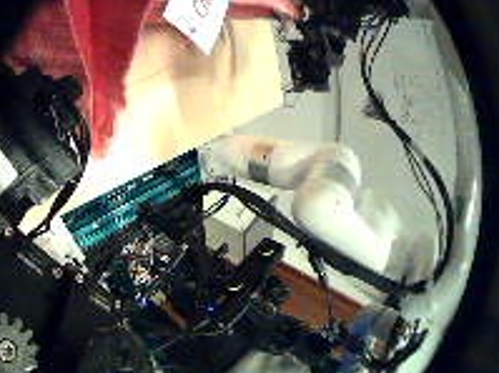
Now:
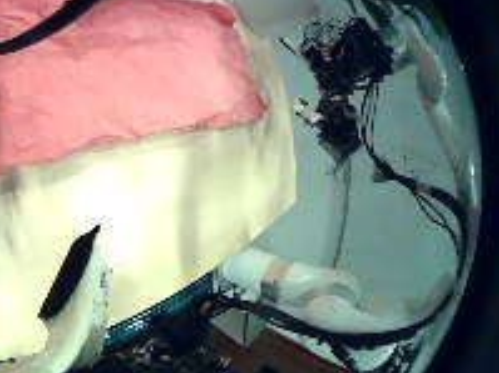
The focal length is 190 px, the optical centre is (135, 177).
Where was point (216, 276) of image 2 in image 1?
[202, 164]
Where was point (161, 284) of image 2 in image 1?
[140, 153]
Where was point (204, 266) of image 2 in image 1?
[185, 143]
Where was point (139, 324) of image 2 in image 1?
[126, 213]
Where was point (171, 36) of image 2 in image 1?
out of view
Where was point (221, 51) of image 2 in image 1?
out of view
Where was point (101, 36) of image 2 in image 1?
out of view
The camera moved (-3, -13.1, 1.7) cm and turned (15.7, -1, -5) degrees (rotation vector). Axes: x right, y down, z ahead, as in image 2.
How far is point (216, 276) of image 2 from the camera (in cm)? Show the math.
Match in image 1: (202, 164)
Lens distortion: too large to triangulate
Depth by eye ≈ 40.7 cm
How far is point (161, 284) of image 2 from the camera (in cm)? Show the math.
Match in image 1: (140, 153)
Lens distortion: too large to triangulate
Depth by eye ≈ 28.7 cm
